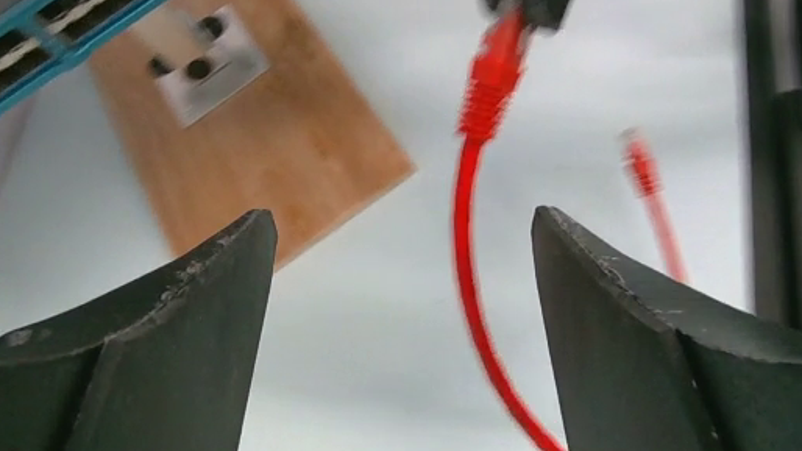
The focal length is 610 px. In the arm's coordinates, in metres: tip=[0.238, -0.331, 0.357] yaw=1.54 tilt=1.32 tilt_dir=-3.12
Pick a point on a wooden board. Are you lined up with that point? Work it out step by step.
Wooden board: at (295, 147)
Spot straight below the gripper: (508, 362)
Error right in the image ≈ -0.172 m
Error up in the image ≈ 0.186 m
Image right, in the arm's axes = (cos(yaw), sin(yaw)) = (cos(1.54), sin(1.54)) = (0.031, 1.000)
Image up, in the arm's axes = (-sin(yaw), cos(yaw)) = (-1.000, 0.031)
Move = error right * image right + error up * image up = -0.172 * (0.031, 1.000) + 0.186 * (-1.000, 0.031) = (-0.191, -0.166) m
Goal = tip + move = (0.238, -0.331) + (-0.191, -0.166) = (0.047, -0.497) m
Length of the move = sqrt((-0.191)^2 + (-0.166)^2) = 0.253 m
Lined up (within 0.02 m)? 0.253 >= 0.02, so no
